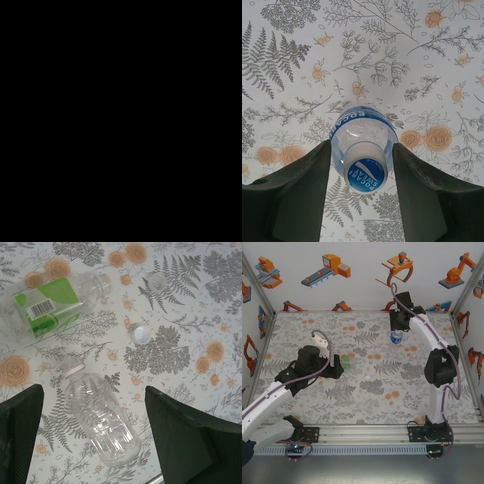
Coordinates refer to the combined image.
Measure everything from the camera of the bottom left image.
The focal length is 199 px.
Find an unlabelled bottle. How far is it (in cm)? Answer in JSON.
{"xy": [101, 416], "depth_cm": 31.8}
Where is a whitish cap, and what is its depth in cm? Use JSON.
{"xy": [71, 370], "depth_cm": 26.9}
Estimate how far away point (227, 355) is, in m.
0.39
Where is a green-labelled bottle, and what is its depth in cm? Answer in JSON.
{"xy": [51, 305], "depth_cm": 25.2}
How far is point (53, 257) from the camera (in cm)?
31.6
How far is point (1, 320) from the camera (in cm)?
29.3
